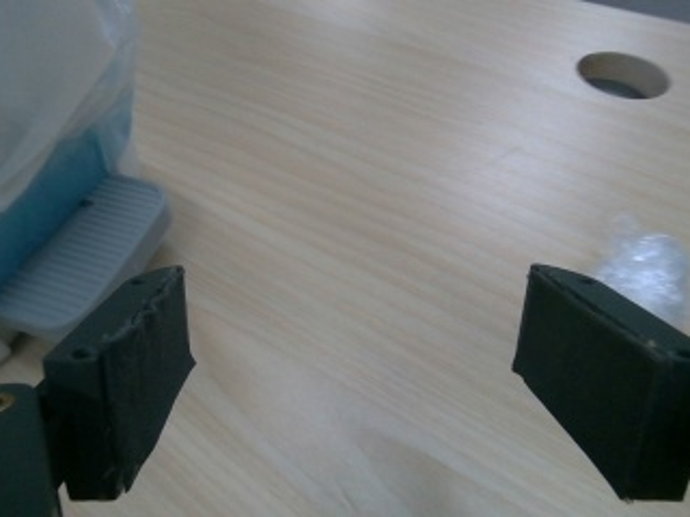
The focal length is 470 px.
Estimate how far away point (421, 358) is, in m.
0.167
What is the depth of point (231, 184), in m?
0.221
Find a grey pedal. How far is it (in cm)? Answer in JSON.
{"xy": [74, 263], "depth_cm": 16.4}
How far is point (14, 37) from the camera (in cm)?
13.2
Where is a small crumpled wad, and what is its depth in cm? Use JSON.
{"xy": [643, 263], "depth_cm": 16.5}
